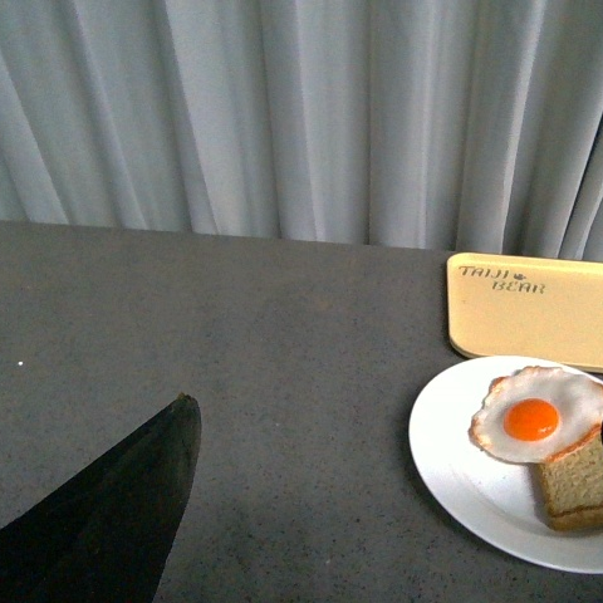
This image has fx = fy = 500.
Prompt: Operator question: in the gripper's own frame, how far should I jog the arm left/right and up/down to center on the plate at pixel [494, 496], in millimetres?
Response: Right 93 mm, then down 226 mm.

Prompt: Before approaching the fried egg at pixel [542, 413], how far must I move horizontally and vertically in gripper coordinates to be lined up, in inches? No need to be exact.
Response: Right 5 in, then down 8 in.

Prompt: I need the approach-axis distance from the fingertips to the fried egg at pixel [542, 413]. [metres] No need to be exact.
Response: ~0.22 m.

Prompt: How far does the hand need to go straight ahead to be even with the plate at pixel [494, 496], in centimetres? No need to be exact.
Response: ~16 cm.

